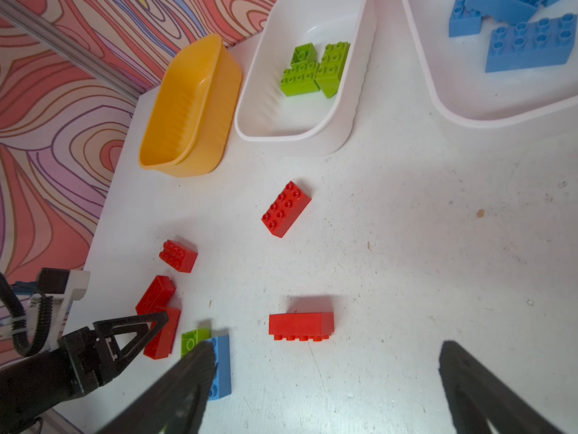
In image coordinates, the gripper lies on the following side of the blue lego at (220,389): right.
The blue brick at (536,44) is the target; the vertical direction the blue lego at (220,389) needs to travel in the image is up.
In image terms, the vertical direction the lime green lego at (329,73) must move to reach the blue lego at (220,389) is down.
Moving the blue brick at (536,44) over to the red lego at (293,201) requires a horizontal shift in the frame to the left.
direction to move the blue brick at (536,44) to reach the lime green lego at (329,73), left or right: left
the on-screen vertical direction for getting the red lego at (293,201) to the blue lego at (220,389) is down
